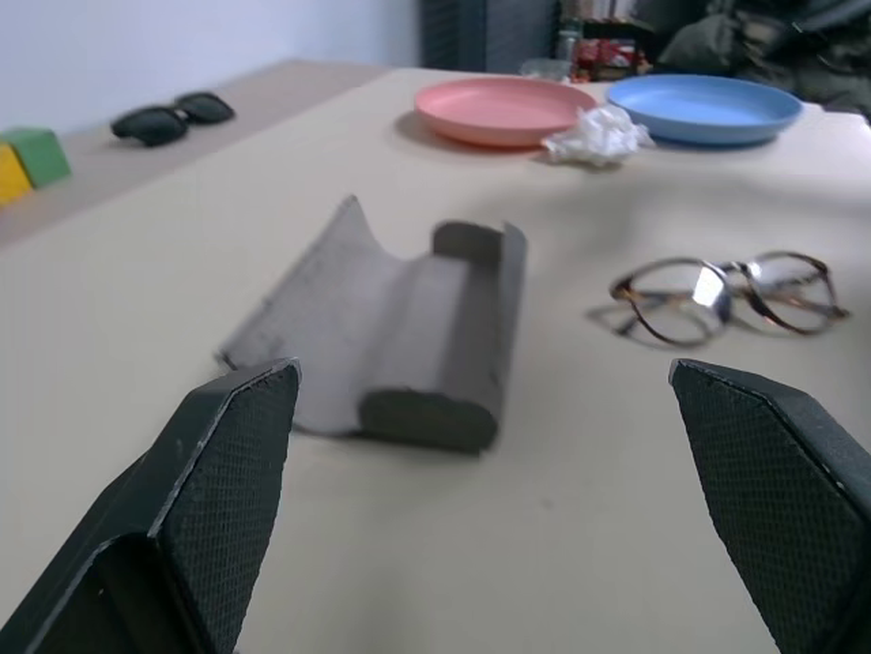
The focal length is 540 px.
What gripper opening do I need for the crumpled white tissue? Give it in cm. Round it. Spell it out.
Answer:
Five centimetres.
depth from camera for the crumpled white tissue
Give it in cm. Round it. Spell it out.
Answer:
Forty-seven centimetres.
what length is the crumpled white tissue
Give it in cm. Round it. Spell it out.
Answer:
Eight centimetres.
